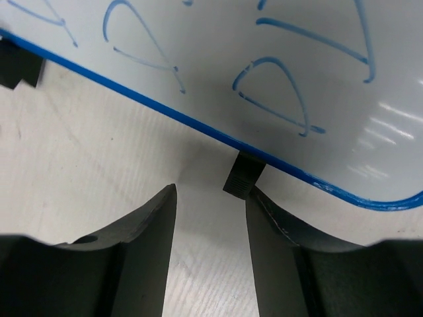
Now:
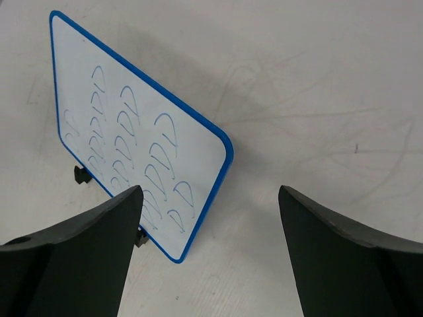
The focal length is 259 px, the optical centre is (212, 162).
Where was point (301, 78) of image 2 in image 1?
out of view
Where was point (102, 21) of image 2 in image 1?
out of view
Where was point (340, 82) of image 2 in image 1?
out of view
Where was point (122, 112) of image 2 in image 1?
out of view
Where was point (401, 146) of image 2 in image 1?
out of view
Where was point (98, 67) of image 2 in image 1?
out of view
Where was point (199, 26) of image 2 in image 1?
out of view
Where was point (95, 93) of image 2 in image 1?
out of view
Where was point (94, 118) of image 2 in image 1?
out of view
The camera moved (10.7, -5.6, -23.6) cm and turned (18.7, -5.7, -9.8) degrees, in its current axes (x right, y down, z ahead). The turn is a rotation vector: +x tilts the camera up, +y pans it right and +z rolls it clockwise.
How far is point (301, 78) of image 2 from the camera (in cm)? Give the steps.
Match in image 1: out of view, so can't triangulate
Depth by eye: about 36.8 cm
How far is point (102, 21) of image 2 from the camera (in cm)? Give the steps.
Match in image 1: out of view, so can't triangulate
Depth by eye: about 49.4 cm
